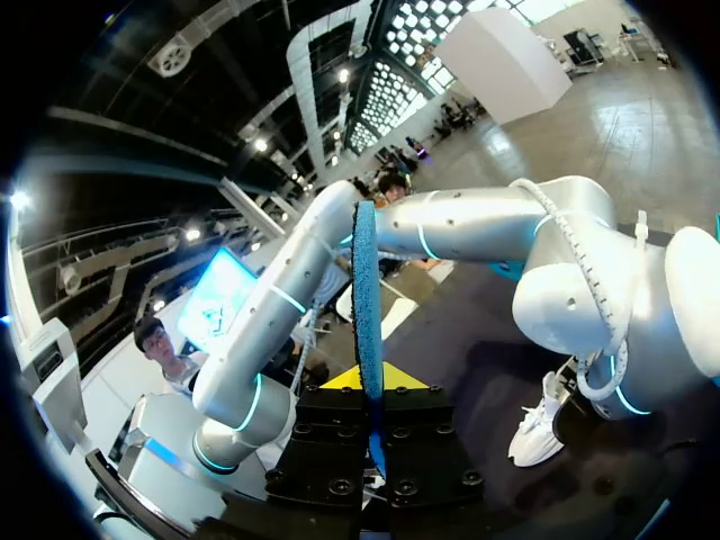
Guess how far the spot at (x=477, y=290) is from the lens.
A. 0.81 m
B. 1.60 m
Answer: A. 0.81 m
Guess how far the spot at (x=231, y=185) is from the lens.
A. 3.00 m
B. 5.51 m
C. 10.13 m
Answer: B. 5.51 m
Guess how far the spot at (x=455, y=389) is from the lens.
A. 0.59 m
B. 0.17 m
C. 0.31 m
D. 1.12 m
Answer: A. 0.59 m
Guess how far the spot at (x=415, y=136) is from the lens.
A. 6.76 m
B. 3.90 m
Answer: A. 6.76 m
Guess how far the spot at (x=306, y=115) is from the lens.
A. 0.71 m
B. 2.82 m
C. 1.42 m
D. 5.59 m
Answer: D. 5.59 m
